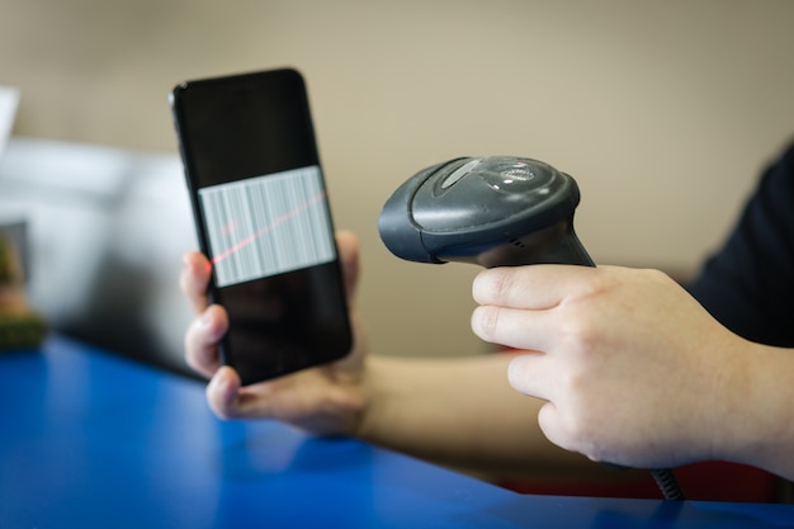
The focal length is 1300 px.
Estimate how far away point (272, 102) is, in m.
0.739
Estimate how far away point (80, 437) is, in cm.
78.8
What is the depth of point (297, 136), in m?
0.743
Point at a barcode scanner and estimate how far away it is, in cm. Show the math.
Position in the image: (490, 222)
Endpoints: (419, 171), (683, 496)
Span in the image = sqrt((683 - 419)^2 + (496 - 171)^2) = 419 px
True span ≈ 18.5 cm
Distance from the camera = focal length * true span / span in the image = 1300 * 18.5 / 419 = 57.4 cm
